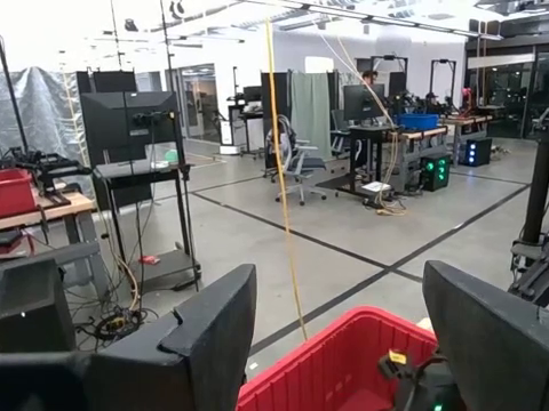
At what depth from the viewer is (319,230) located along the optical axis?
3.713m

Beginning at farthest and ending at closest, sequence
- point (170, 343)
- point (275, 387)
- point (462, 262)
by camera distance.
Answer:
point (462, 262) → point (275, 387) → point (170, 343)

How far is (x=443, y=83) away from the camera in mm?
5436

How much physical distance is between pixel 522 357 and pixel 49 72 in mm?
4231

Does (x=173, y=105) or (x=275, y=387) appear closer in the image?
(x=275, y=387)

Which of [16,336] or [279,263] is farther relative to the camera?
[279,263]

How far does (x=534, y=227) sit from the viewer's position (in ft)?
3.599

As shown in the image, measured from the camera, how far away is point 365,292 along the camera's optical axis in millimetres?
2603

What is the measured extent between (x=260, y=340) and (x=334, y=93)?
4253mm

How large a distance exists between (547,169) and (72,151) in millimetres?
3831

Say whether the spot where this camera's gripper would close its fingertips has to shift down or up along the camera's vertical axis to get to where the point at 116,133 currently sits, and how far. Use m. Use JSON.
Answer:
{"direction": "up", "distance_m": 0.498}

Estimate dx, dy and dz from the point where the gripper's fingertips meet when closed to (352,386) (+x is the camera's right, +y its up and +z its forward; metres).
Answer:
(0.146, -0.362, 0.652)

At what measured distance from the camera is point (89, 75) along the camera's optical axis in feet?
12.038

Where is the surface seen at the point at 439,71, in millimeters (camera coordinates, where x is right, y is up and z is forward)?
(2499, 2032, 5393)

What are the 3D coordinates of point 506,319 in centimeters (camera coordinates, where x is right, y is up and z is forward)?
(4.4, -2.1, 6.6)

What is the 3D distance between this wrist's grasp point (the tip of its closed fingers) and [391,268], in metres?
2.956

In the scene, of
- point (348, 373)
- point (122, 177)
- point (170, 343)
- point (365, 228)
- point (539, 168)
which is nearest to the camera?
point (170, 343)

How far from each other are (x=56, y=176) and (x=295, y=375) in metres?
2.400

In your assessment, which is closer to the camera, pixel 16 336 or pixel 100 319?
pixel 16 336

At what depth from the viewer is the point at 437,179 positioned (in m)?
4.575

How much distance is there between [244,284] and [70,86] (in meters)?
4.157

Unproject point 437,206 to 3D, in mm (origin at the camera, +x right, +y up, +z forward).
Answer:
(1861, -7, 4074)

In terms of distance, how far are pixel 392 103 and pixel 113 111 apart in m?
3.529

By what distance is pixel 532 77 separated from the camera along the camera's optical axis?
16.226 feet

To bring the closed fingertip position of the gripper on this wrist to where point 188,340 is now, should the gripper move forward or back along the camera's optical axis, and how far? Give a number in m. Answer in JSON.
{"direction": "back", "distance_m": 0.046}

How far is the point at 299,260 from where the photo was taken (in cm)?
315.1

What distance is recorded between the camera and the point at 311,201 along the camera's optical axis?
449.7cm
